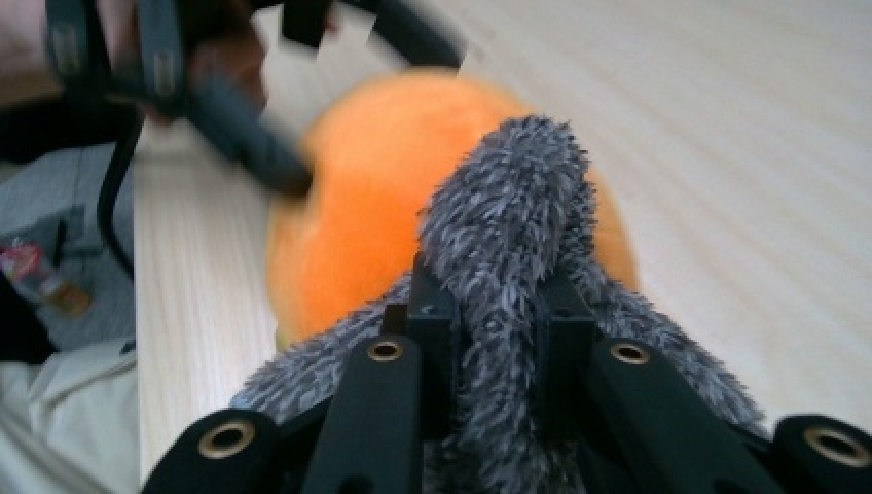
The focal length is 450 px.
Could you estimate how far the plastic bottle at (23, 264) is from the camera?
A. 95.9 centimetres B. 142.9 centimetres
A.
